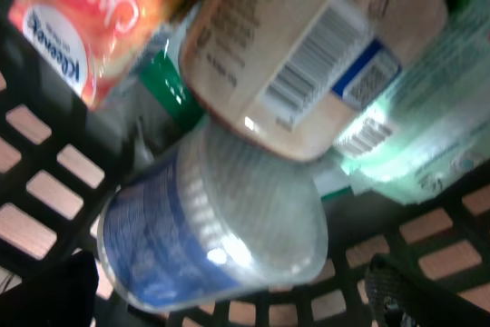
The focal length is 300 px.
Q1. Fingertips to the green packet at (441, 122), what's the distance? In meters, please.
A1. 0.106 m

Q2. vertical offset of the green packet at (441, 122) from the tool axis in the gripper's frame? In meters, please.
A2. up by 0.034 m

